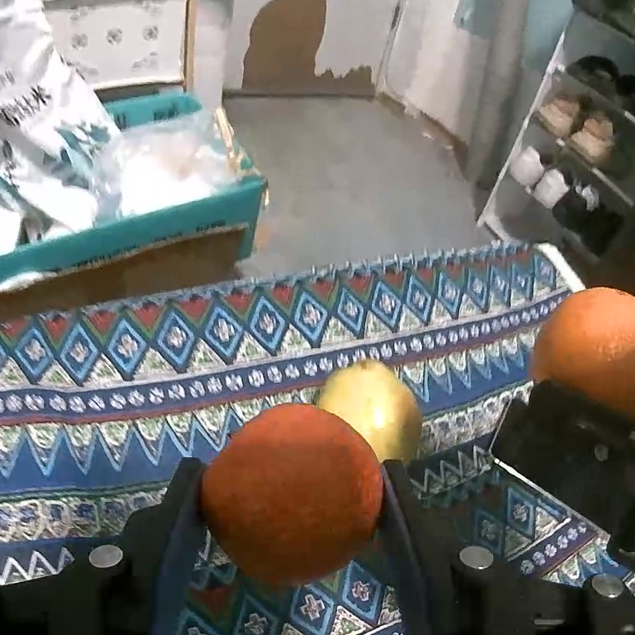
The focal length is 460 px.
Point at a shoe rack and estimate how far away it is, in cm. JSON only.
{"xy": [612, 94], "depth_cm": 70.9}
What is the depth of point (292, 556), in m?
0.10
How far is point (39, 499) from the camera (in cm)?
23.6
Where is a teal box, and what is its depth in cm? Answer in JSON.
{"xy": [112, 236], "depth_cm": 44.5}
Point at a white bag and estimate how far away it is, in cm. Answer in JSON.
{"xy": [15, 86], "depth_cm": 39.8}
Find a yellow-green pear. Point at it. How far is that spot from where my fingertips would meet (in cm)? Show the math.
Where the fingertips would meet: pixel (286, 470), depth ≈ 13.1 cm
Yellow-green pear: pixel (377, 408), depth ≈ 27.9 cm
Ahead = object depth - fingertip depth = 27.9 - 13.1 = 14.8 cm
Right of the fingertips ≈ 5.6 cm
Down from the fingertips ≈ 0.1 cm
Total distance = sqrt(ahead^2 + right^2 + down^2) = sqrt(14.8^2 + 5.6^2 + 0.1^2) = 15.8 cm
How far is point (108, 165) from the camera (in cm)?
46.0
